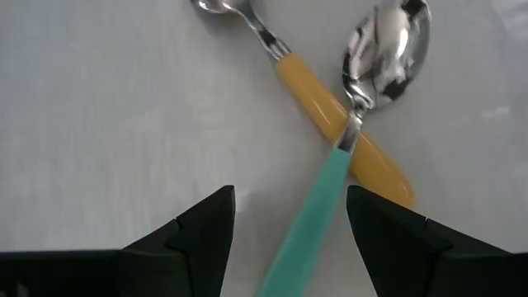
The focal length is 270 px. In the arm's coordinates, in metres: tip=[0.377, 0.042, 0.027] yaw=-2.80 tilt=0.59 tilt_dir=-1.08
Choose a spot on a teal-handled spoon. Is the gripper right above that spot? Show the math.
Teal-handled spoon: pixel (375, 91)
Spot straight below the gripper: (292, 202)
Gap right in the image: about 0.045 m
Gap up in the image: about 0.056 m
Image right, in the arm's axes = (cos(yaw), sin(yaw)) = (cos(-2.80), sin(-2.80)) = (-0.942, -0.335)
Image up, in the arm's axes = (-sin(yaw), cos(yaw)) = (0.335, -0.942)
Move = gap right * image right + gap up * image up = 0.045 * (-0.942, -0.335) + 0.056 * (0.335, -0.942) = (-0.024, -0.068) m
New position = tip + move = (0.377, 0.042) + (-0.024, -0.068) = (0.353, -0.026) m
Distance to move = sqrt((-0.024)^2 + (-0.068)^2) = 0.072 m
Lined up (within 0.02 m)? 0.072 >= 0.02, so no
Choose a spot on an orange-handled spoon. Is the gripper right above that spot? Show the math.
Orange-handled spoon: pixel (330, 107)
Spot straight below the gripper: (292, 202)
Gap right in the image: about 0.021 m
Gap up in the image: about 0.048 m
Image right, in the arm's axes = (cos(yaw), sin(yaw)) = (cos(-2.80), sin(-2.80)) = (-0.942, -0.335)
Image up, in the arm's axes = (-sin(yaw), cos(yaw)) = (0.335, -0.942)
Move = gap right * image right + gap up * image up = 0.021 * (-0.942, -0.335) + 0.048 * (0.335, -0.942) = (-0.004, -0.052) m
New position = tip + move = (0.377, 0.042) + (-0.004, -0.052) = (0.373, -0.010) m
Distance to move = sqrt((-0.004)^2 + (-0.052)^2) = 0.052 m
Lined up (within 0.02 m)? 0.052 >= 0.02, so no
